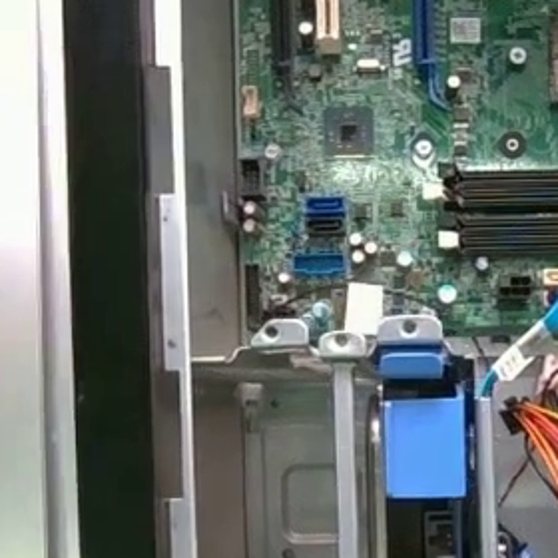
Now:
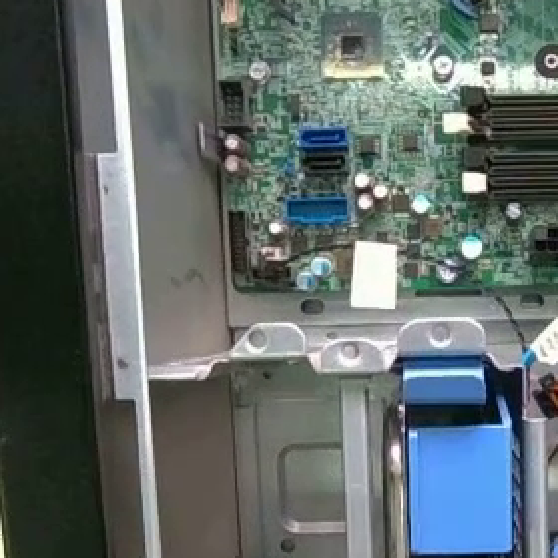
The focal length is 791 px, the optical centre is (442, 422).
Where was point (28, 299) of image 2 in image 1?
[106, 295]
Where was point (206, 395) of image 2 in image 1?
[224, 417]
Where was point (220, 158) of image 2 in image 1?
[239, 221]
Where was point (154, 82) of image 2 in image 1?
[191, 156]
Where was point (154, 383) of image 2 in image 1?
[193, 364]
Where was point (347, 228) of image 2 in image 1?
[343, 279]
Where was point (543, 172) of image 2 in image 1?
[505, 232]
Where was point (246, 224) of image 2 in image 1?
[259, 275]
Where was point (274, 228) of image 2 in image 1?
[282, 278]
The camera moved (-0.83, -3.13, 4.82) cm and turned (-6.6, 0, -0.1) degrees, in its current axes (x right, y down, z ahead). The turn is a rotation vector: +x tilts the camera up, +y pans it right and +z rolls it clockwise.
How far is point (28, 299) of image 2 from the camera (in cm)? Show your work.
Same point in image 1: (106, 295)
Lens distortion: small
Without the rotation = (106, 295) rotated by (6.6, 0, 0.1) degrees = (98, 199)
Disparity in y = 199 - 299 = -100 px
Pixels from centre = 199 - 422 = -223 px
Depth = (focal length * move down - pixels from centre * move ahead) / disparity = (791 * (-3.13) - (-223) * 4.82) / (-100) = (-2475.83 - (-1074.86)) / (-100) = -1400.97 / (-100) = 14.0 cm
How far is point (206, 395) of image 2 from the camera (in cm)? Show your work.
Same point in image 1: (224, 417)
Lens distortion: small
Without the rotation = (224, 417) rotated by (6.6, 0, 0.1) degrees = (222, 325)
Disparity in y = 325 - 395 = -70 px
Pixels from centre = 325 - 422 = -97 px
Depth = (focal length * move down - pixels from centre * move ahead) / disparity = (791 * (-3.13) - (-97) * 4.82) / (-70) = (-2475.83 - (-467.54)) / (-70) = -2008.29 / (-70) = 28.7 cm
